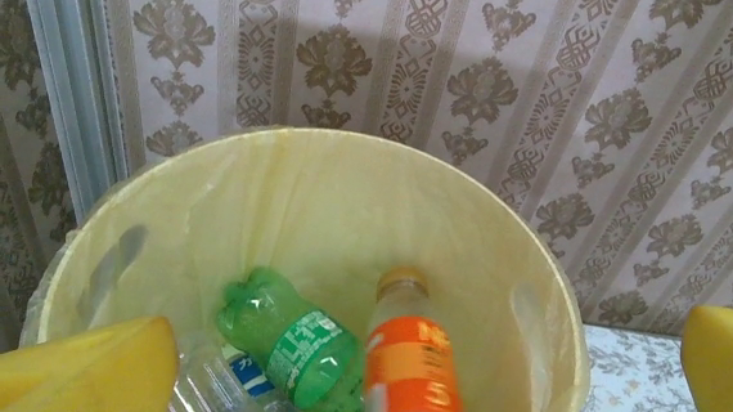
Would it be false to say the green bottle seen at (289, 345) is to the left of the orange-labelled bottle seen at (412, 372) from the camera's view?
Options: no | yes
no
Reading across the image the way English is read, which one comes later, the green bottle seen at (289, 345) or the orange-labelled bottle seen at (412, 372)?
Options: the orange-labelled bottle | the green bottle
the orange-labelled bottle
